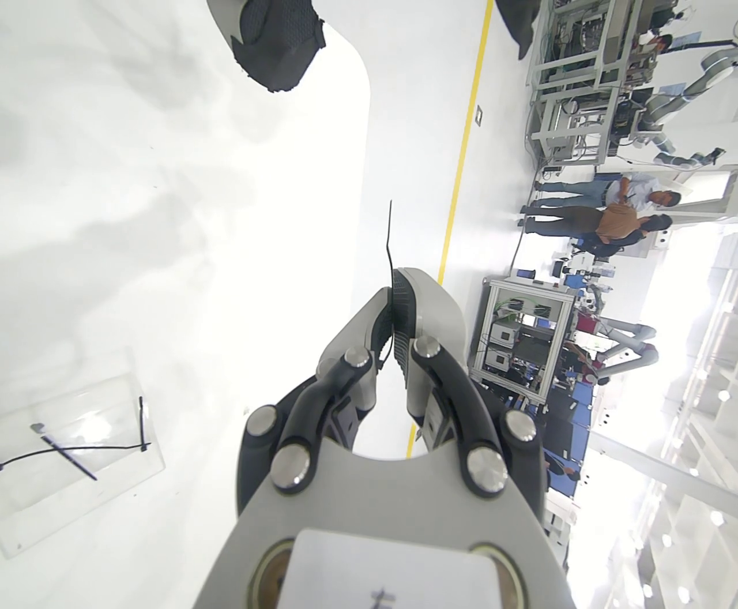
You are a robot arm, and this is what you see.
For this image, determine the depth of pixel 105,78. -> It's roughly 8.1 inches from the lens.
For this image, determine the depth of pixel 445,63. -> It's roughly 66.3 inches from the lens.
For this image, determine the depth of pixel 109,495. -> It's roughly 10.4 inches from the lens.
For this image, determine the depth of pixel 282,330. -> It's roughly 15.3 inches from the lens.
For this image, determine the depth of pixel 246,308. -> It's roughly 13.3 inches from the lens.
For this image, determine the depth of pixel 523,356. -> It's roughly 121.7 inches from the lens.
